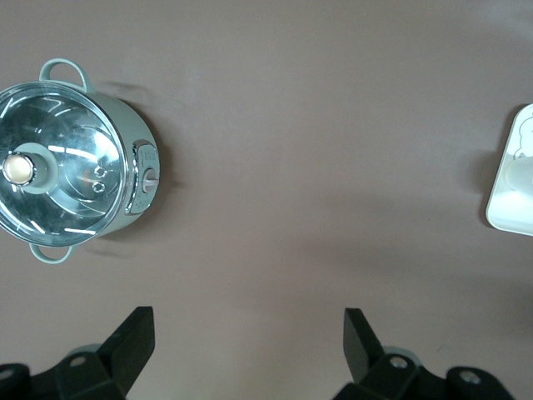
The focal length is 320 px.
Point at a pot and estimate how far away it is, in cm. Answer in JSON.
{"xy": [80, 156], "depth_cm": 53.7}
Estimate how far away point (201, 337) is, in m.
0.65
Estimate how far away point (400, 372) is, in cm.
10.0
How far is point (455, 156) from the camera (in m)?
0.56
